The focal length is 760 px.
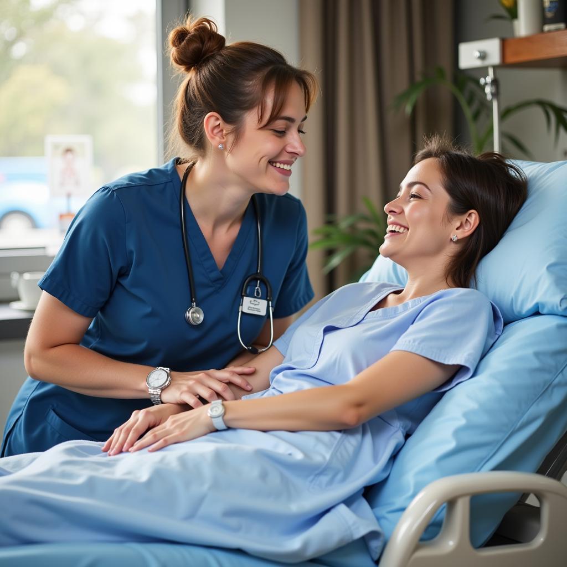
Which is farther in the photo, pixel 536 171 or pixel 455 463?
pixel 536 171

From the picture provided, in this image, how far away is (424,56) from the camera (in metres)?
3.39

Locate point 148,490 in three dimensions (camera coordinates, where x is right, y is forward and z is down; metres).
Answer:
(-0.21, 1.20, 0.33)

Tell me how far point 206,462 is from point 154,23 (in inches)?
95.7

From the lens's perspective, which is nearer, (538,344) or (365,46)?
(538,344)

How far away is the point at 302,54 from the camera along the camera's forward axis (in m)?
3.10

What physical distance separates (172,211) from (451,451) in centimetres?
85

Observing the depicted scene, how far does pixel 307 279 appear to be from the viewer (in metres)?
2.06

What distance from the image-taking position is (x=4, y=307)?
2.87m

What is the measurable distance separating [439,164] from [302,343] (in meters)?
0.50

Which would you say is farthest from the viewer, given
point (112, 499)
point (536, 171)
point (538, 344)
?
point (536, 171)

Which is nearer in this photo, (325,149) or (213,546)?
(213,546)

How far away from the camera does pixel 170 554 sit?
1.16m

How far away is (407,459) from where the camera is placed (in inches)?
53.7

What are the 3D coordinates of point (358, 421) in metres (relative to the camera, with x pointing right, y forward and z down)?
(0.13, 1.32, 0.24)

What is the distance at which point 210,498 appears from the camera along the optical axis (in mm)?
1200

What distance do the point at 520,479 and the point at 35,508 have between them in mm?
764

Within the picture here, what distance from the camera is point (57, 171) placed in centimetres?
306

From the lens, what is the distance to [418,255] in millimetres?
1644

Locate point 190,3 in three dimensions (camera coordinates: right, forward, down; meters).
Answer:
(-0.39, 3.19, -1.18)

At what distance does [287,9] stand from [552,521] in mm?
2414

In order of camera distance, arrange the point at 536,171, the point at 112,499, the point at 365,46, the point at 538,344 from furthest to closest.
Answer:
the point at 365,46
the point at 536,171
the point at 538,344
the point at 112,499

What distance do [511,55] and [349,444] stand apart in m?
1.75
